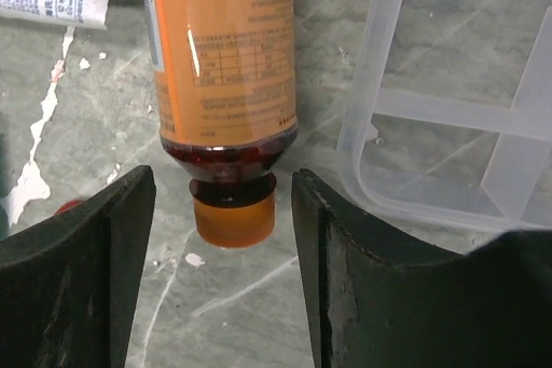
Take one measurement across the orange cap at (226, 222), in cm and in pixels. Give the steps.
Physical size ≈ 2.7 cm
Edge pixels: (196, 225), (274, 218)
Size in pixels = √((274 − 196)² + (225 − 218)²) = 78 px
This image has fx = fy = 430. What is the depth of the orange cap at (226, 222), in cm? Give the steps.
Depth = focal length × physical size ÷ size in pixels = 430 × 2.7 ÷ 78 = 14.9 cm
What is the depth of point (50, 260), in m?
0.07
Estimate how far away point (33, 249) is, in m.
0.08
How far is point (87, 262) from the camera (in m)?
0.09
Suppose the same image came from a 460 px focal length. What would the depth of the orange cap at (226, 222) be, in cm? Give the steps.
Depth = focal length × physical size ÷ size in pixels = 460 × 2.7 ÷ 78 = 15.9 cm
